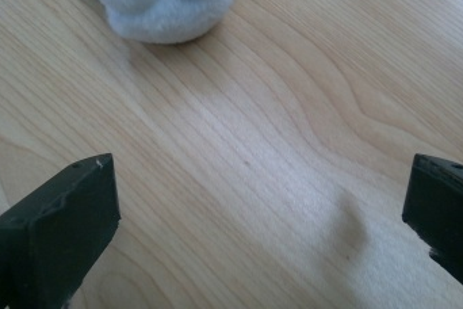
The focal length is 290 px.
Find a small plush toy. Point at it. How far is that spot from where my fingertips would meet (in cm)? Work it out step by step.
Where the fingertips would meet: at (256, 168), depth ≈ 11.2 cm
Small plush toy: at (159, 14), depth ≈ 11.4 cm
Forward = object depth - fingertip depth = 11.4 - 11.2 = 0.2 cm
Right of the fingertips ≈ -3.8 cm
Down from the fingertips ≈ -6.0 cm
Distance = √(forward² + right² + down²) = √(0.2² + (-3.8)² + (-6.0)²) = 7.1 cm
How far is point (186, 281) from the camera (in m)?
0.11
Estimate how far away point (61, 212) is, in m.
0.06
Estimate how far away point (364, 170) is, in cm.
12.2
